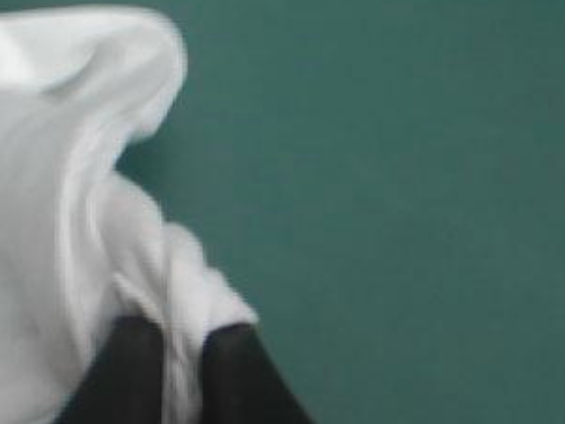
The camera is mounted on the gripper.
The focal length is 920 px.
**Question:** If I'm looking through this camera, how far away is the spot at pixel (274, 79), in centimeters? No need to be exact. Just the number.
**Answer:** 38

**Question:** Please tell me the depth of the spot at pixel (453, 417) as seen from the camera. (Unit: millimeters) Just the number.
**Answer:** 371

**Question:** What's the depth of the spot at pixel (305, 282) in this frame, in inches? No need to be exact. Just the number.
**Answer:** 15

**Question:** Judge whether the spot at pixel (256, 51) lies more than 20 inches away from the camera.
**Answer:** Nope

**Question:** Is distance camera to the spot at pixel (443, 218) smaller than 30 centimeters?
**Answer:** Nope

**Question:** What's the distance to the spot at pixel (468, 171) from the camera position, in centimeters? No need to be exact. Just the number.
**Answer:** 39

